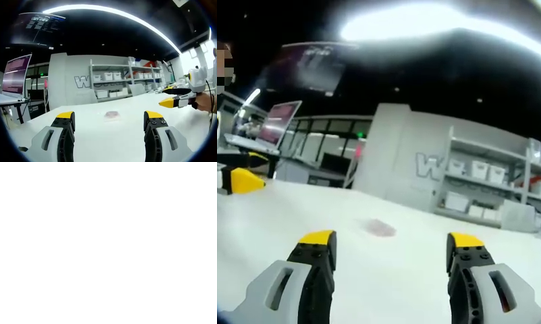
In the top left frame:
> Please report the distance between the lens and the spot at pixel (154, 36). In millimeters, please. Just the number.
2267
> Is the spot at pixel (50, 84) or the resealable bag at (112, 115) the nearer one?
resealable bag at (112, 115)
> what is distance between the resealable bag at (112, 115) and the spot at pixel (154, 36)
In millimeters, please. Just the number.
3495
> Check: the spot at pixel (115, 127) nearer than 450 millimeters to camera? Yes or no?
Yes.
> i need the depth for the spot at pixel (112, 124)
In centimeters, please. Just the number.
29
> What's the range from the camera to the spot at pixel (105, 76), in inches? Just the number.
93
